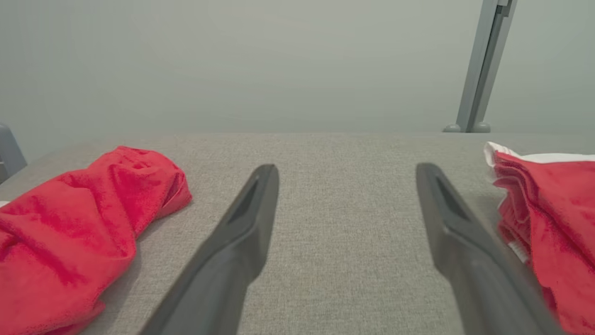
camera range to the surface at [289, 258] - 26.4 centimetres
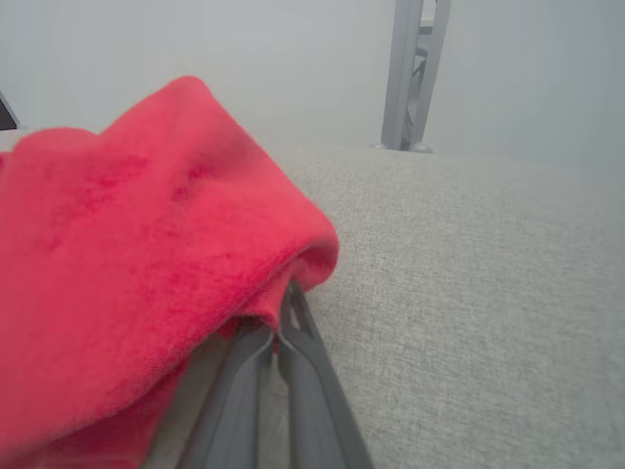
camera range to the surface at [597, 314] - 15.3 centimetres
